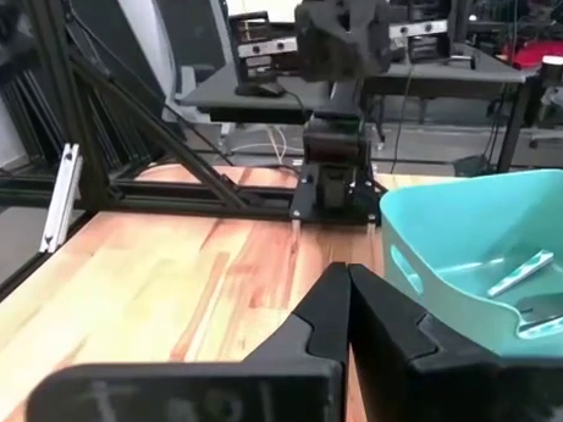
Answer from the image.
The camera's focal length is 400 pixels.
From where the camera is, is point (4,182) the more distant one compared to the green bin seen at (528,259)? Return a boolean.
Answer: true
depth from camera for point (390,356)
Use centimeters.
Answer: Approximately 6.5 cm.
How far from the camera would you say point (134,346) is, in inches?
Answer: That's 15.5 in.
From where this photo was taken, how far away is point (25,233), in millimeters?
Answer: 578 mm, roughly.
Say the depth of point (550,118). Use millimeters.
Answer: It's about 2979 mm away.
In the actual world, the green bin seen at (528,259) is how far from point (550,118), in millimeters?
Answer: Around 3210 mm.
